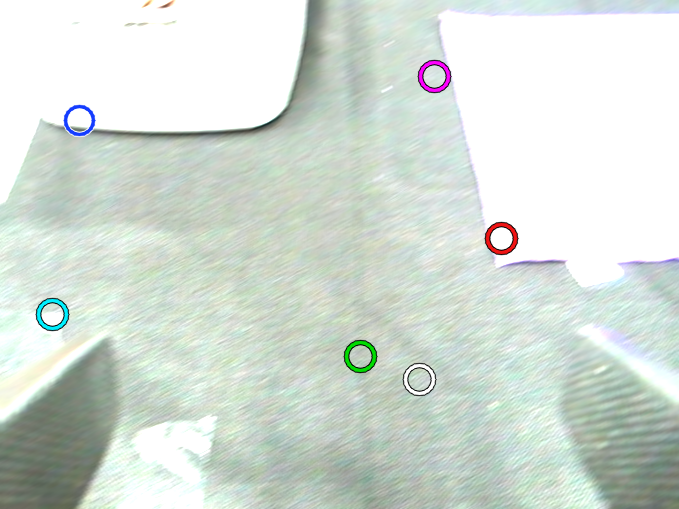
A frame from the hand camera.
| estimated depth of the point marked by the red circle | 0.45 m. |
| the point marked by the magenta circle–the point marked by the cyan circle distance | 0.40 m. |
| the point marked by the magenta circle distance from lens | 0.55 m. |
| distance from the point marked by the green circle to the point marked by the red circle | 0.16 m. |
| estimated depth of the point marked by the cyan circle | 0.39 m. |
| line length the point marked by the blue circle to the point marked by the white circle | 0.35 m. |
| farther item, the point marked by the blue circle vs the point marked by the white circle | The point marked by the blue circle. |
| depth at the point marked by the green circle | 0.38 m. |
